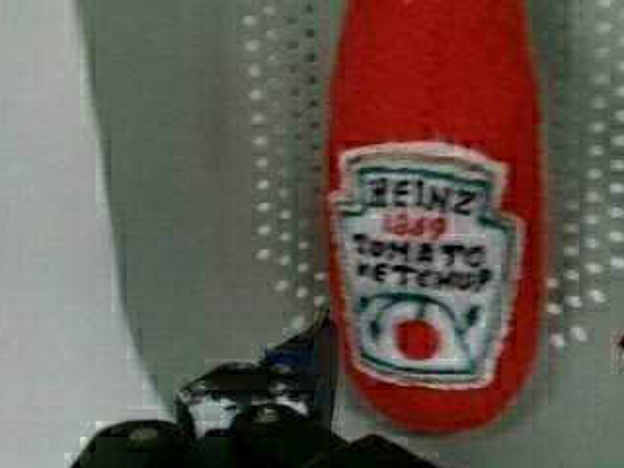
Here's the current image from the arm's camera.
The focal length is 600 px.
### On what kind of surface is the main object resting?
A pale, perforated surface.

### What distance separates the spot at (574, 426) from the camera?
Close to 0.179 m.

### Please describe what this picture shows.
A red, soft-looking ketchup bottle with a stitched-style label lies on a pale surface with rows of small holes, with part of a dark gripper visible at the bottom edge.

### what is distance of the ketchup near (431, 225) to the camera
Its depth is about 0.150 m.

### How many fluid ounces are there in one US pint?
16 fluid ounces.

